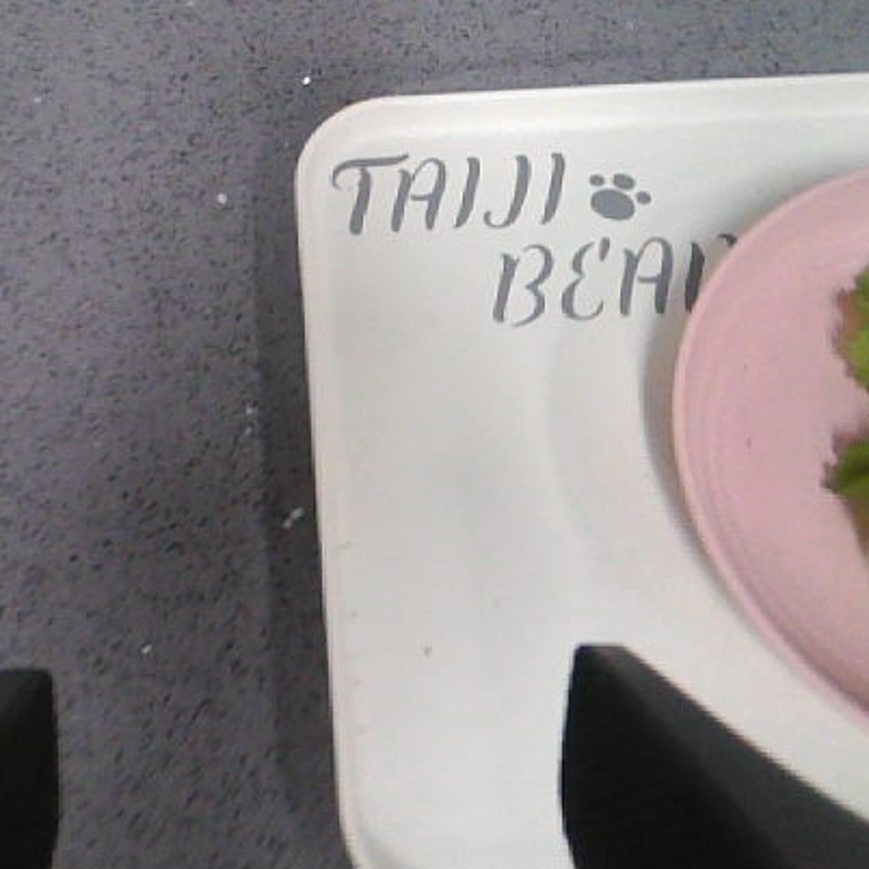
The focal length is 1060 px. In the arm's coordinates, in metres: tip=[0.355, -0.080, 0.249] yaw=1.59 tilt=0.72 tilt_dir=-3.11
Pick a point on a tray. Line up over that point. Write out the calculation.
Tray: at (509, 249)
Going straight down, the gripper lands at: (298, 792)
Error right in the picture ≈ 0.070 m
Error up in the picture ≈ 0.174 m
Picture right, in the arm's axes = (cos(yaw), sin(yaw)) = (cos(1.59), sin(1.59)) = (-0.019, 1.000)
Picture up, in the arm's axes = (-sin(yaw), cos(yaw)) = (-1.000, -0.019)
Move = error right × picture right + error up × picture up = 0.070 × (-0.019, 1.000) + 0.174 × (-1.000, -0.019) = (-0.175, 0.067) m
Goal = tip + move = (0.355, -0.080) + (-0.175, 0.067) = (0.180, -0.013) m
Distance to move = √((-0.175)² + 0.067²) = 0.187 m
Already lined up (within 0.02 m)? 0.187 ≥ 0.02, so no
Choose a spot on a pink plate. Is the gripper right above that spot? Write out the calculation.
Pink plate: at (768, 396)
Going straight down, the gripper lands at: (298, 792)
Error right in the picture ≈ 0.143 m
Error up in the picture ≈ 0.116 m
Picture right, in the arm's axes = (cos(yaw), sin(yaw)) = (cos(1.59), sin(1.59)) = (-0.019, 1.000)
Picture up, in the arm's axes = (-sin(yaw), cos(yaw)) = (-1.000, -0.019)
Move = error right × picture right + error up × picture up = 0.143 × (-0.019, 1.000) + 0.116 × (-1.000, -0.019) = (-0.119, 0.141) m
Goal = tip + move = (0.355, -0.080) + (-0.119, 0.141) = (0.236, 0.061) m
Distance to move = √((-0.119)² + 0.141²) = 0.185 m
Lined up (within 0.02 m)? 0.185 ≥ 0.02, so no
